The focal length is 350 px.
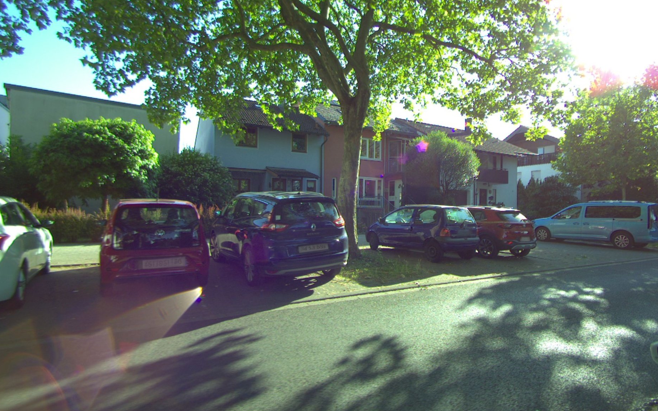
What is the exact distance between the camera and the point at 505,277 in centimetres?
739

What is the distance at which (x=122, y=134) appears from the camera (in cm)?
1361

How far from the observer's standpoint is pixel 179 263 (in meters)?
5.62

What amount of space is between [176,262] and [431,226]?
6.20 metres

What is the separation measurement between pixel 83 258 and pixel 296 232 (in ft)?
19.0

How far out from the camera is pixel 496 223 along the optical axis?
9.97 meters

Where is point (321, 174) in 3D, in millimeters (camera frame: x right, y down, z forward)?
(-529, -1985, 23089)

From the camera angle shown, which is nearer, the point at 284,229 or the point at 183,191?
the point at 284,229

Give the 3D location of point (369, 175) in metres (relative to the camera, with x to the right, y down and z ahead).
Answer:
(2.89, -2.01, 24.79)

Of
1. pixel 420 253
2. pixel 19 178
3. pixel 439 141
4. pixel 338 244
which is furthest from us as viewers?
pixel 439 141

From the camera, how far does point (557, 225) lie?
15.5m

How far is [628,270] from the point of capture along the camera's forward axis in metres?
8.51

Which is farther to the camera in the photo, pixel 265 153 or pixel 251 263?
pixel 265 153

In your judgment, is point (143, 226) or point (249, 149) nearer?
point (143, 226)

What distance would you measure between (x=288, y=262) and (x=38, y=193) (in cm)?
1441

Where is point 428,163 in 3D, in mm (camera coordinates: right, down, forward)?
(5780, -2347, 20278)

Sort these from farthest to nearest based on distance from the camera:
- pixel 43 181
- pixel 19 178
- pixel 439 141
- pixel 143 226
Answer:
pixel 439 141
pixel 19 178
pixel 43 181
pixel 143 226

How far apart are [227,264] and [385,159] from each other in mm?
19139

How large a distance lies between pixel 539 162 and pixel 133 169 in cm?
3977

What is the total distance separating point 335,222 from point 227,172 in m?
16.8

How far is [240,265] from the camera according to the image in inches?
252

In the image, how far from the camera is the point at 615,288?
6.62 m

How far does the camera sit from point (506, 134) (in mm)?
41496
